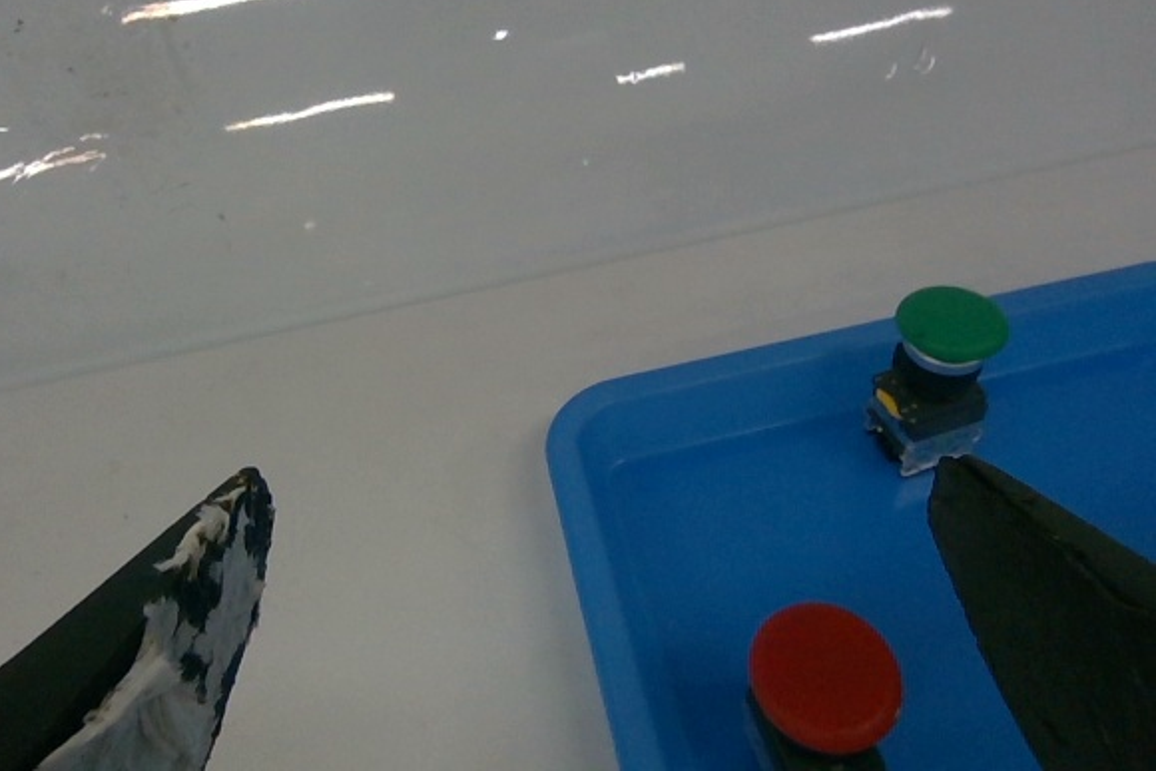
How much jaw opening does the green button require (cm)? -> 3.8 cm.
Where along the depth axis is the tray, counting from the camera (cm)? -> 33.8 cm.
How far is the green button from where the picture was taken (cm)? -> 29.4 cm.
